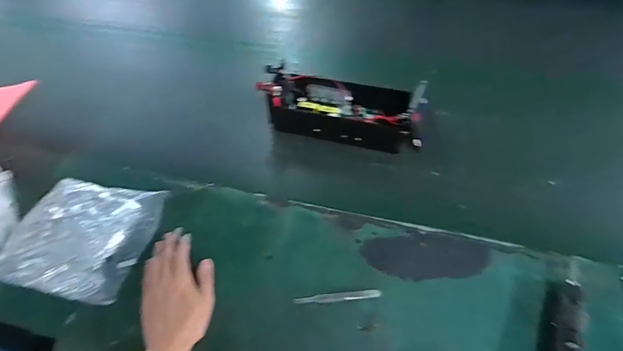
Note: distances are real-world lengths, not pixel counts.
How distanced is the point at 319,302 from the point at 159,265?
0.234 m

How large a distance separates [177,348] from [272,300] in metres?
0.137

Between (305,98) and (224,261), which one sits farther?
(305,98)

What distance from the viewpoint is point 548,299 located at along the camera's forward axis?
461 millimetres

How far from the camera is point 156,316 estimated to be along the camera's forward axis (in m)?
0.480

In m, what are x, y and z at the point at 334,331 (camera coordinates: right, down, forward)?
(0.031, 0.206, 0.487)

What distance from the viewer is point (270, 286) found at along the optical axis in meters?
0.542

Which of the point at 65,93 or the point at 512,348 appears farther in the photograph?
the point at 65,93

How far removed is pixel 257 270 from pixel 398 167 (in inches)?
12.07

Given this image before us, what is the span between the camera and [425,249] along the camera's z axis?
0.545 meters

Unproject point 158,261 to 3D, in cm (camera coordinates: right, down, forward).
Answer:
(-22.0, 12.4, 53.8)

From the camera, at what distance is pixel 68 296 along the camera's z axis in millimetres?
533

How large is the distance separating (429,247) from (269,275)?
241 mm

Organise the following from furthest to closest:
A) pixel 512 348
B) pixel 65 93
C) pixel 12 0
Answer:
pixel 65 93 > pixel 12 0 > pixel 512 348

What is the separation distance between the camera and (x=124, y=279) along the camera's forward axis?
0.553 m

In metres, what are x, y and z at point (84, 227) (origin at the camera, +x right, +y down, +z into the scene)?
(-0.349, 0.080, 0.578)

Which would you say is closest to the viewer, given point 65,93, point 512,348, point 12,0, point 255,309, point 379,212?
point 512,348

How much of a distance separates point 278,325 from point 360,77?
76.7 cm

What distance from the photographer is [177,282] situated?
1.675ft

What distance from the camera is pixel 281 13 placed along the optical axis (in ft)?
4.113

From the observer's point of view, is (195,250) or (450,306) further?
(195,250)

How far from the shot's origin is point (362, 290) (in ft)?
1.711

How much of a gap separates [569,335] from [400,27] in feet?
2.413
